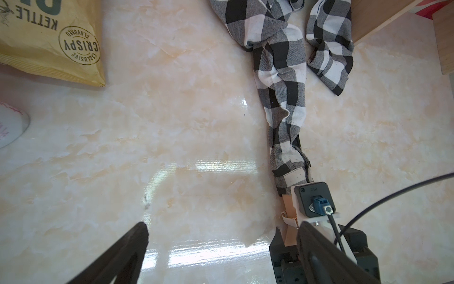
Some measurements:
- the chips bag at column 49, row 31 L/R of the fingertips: left
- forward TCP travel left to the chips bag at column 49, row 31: 17.6 centimeters
